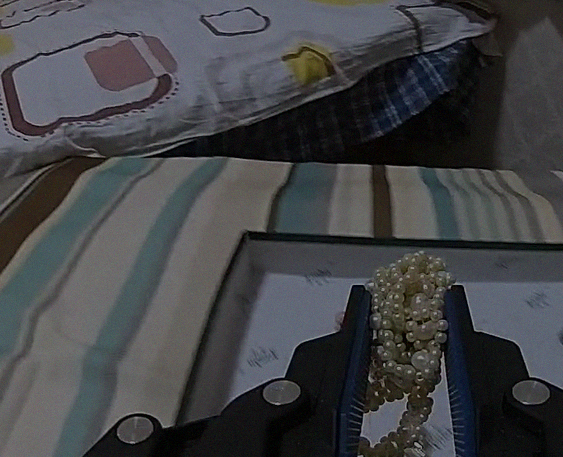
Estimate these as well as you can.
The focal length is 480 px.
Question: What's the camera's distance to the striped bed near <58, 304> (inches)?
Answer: 13 inches.

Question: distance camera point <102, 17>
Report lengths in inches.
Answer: 33 inches.

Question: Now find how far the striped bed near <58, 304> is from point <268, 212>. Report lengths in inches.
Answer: 7 inches.

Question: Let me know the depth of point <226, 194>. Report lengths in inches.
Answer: 17 inches.

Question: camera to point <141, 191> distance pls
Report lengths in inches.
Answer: 17 inches.

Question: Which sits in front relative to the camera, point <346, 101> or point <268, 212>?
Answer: Point <268, 212>.

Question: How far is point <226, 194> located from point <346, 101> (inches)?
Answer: 18 inches.

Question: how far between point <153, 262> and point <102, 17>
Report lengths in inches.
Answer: 27 inches.

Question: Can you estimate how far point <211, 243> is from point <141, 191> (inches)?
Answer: 4 inches.

